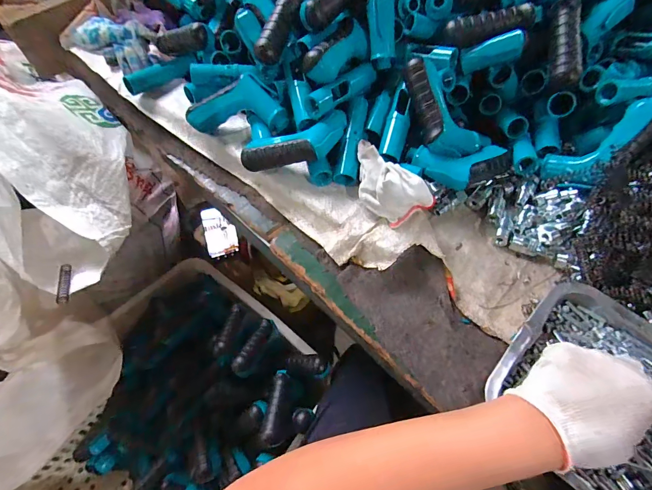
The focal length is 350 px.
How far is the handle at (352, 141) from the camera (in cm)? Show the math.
Edges: (357, 96), (344, 185)
Real size ≈ 11.8 cm
Size in the image = √((357 − 344)² + (185 − 96)²) = 90 px
Depth = focal length × real size ÷ size in the image = 350 × 11.8 ÷ 90 = 45.9 cm
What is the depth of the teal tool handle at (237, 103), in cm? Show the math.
Edges: (185, 113), (287, 113)
Real size ≈ 14.4 cm
Size in the image = 287 − 185 = 102 px
Depth = focal length × real size ÷ size in the image = 350 × 14.4 ÷ 102 = 49.4 cm
